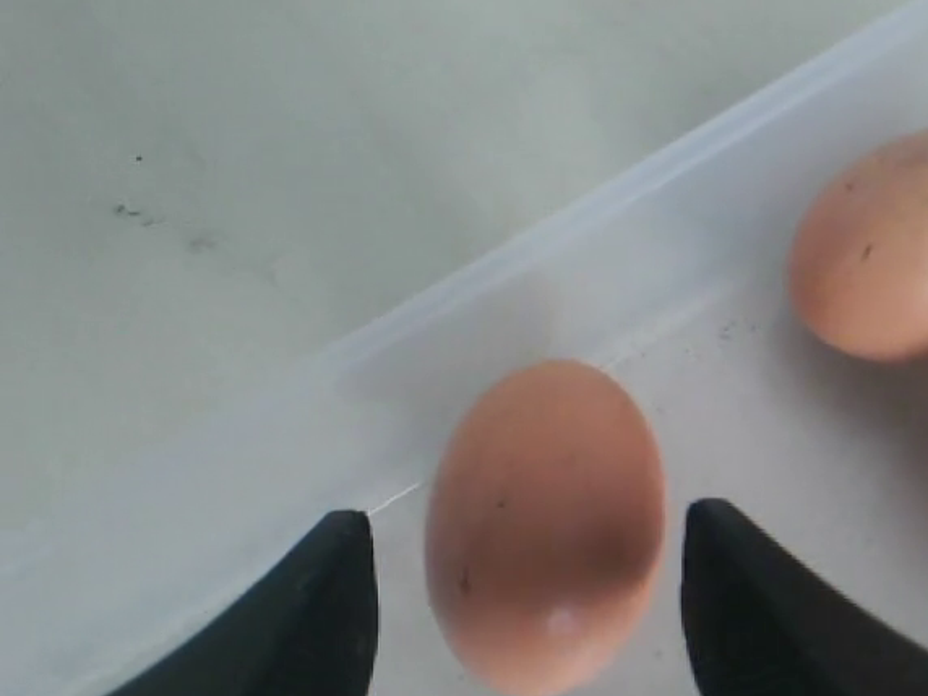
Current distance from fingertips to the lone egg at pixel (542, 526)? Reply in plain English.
The Euclidean distance from the gripper fingertips to the lone egg at pixel (542, 526) is 0.006 m.

